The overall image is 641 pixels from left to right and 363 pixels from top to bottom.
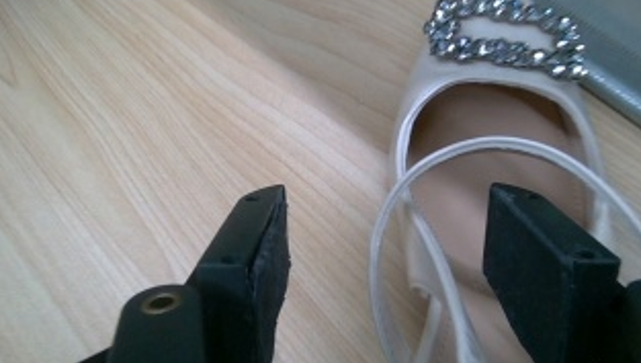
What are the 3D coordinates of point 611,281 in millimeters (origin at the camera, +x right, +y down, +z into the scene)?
(46, 16, 66)

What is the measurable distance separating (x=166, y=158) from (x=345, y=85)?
0.087 meters

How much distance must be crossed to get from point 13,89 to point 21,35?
0.107ft

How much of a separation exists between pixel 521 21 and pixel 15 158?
226mm

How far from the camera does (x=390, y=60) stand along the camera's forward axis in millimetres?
208

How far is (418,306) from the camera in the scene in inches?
6.60

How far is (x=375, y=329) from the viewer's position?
0.539 feet

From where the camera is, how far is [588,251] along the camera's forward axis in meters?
0.069

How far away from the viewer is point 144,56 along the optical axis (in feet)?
0.746

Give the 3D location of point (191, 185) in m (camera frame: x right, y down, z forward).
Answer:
(-0.056, 0.002, 0.199)

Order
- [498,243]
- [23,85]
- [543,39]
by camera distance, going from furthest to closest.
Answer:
[23,85], [543,39], [498,243]

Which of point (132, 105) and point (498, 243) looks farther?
point (132, 105)

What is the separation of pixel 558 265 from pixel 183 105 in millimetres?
184

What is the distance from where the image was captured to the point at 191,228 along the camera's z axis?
192 millimetres

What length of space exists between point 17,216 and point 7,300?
0.120ft

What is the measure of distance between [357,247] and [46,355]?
0.425 ft

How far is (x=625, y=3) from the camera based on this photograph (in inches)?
7.87

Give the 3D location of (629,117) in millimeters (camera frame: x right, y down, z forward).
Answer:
(132, -27, 180)

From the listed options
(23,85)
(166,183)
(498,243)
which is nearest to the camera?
(498,243)

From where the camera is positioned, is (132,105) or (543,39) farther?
(132,105)

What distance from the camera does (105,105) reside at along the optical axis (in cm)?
22.0

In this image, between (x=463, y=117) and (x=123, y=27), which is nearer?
(x=463, y=117)

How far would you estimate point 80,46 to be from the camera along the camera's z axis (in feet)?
0.771
